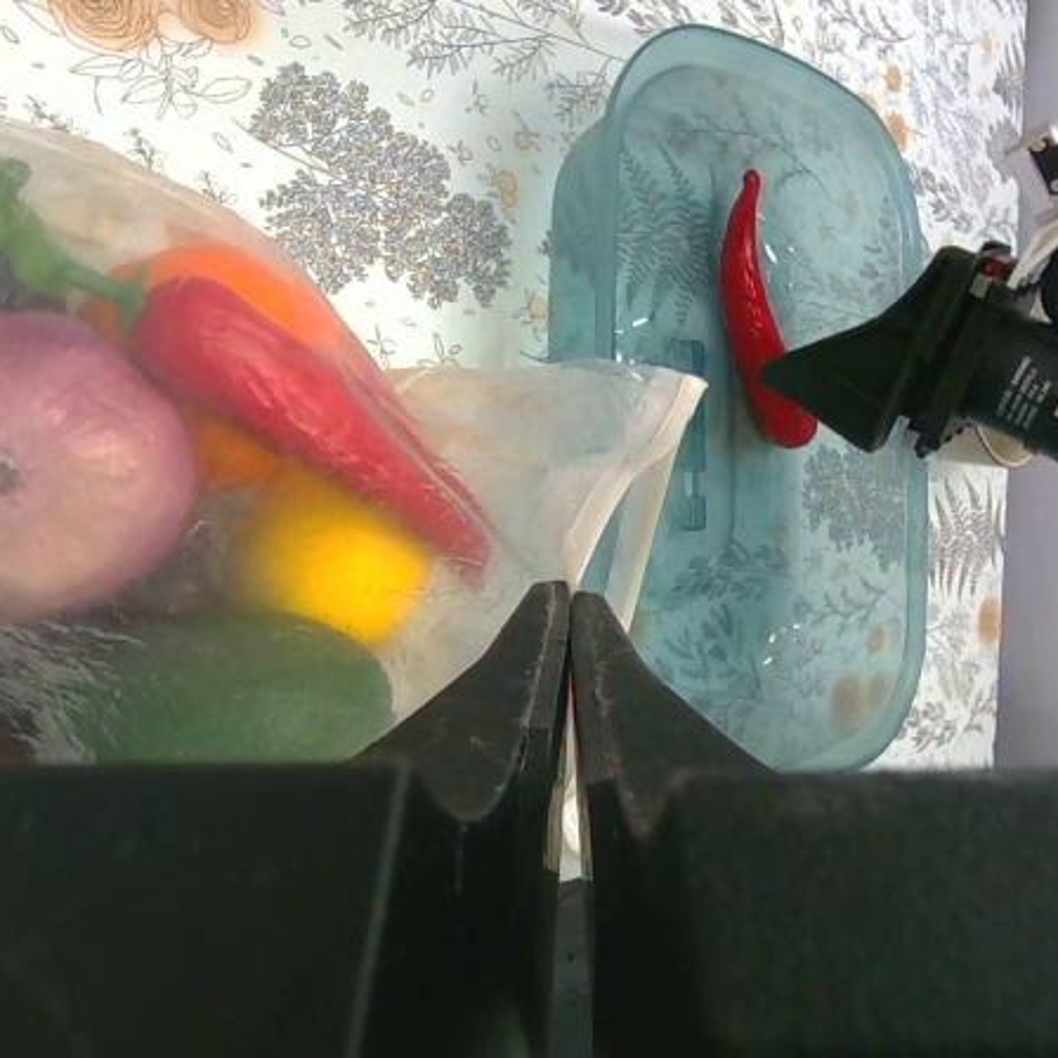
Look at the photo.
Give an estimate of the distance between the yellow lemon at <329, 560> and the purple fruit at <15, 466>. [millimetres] 88 mm
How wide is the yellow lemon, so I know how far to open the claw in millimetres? 37 mm
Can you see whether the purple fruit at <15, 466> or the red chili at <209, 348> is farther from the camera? the red chili
